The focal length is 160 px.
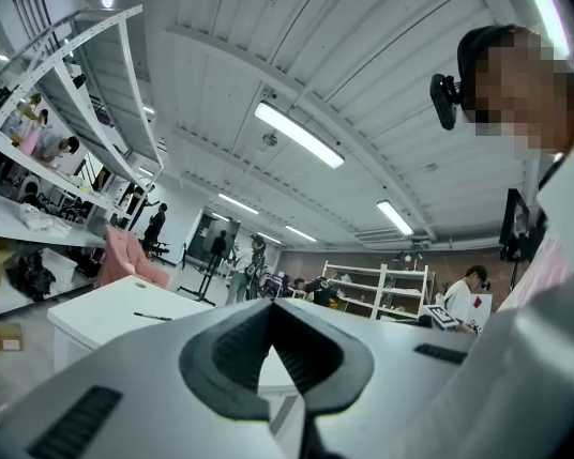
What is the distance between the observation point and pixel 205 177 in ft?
13.259

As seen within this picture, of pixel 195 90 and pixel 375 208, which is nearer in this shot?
pixel 195 90

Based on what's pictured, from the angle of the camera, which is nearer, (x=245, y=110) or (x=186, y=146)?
(x=245, y=110)

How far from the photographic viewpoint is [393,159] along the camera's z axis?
6.179ft

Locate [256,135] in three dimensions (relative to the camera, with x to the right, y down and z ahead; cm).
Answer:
(-45.4, -146.8, 221.3)

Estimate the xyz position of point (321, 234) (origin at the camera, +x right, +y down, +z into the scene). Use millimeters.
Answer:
(1129, 178, 5173)

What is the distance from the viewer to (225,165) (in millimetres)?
3220

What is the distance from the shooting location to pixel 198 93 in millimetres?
1578

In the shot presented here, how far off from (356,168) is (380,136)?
0.681 metres

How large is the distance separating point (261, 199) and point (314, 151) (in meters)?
2.811

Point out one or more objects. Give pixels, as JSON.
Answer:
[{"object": "person", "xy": [467, 289]}]

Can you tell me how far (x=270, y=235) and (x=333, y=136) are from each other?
147.84 inches

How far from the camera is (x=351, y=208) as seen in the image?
341.0 cm

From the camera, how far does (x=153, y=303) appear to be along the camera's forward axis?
50.6cm

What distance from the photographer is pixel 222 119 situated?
2.012 meters

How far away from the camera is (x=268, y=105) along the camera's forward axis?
1335 millimetres

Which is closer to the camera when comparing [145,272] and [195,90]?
[145,272]

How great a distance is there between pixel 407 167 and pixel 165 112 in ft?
12.614
